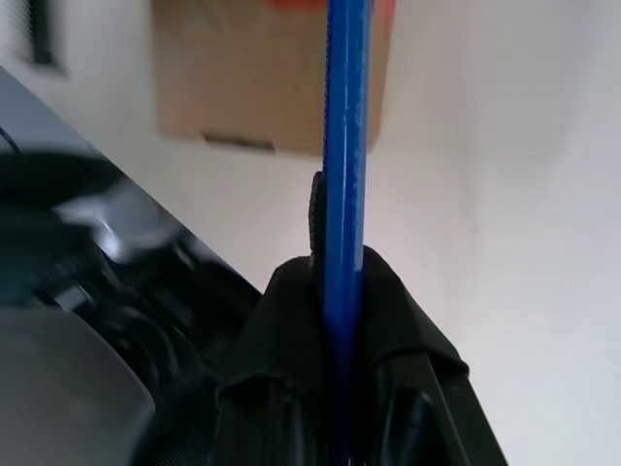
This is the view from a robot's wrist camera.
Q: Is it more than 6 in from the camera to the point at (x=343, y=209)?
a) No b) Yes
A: a
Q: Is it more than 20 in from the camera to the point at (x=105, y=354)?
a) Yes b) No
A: b
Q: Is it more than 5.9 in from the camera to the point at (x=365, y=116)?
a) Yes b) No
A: b
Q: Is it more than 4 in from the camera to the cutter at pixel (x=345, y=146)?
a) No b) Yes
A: a
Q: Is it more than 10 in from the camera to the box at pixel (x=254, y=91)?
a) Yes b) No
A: b
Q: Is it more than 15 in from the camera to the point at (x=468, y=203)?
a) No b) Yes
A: a
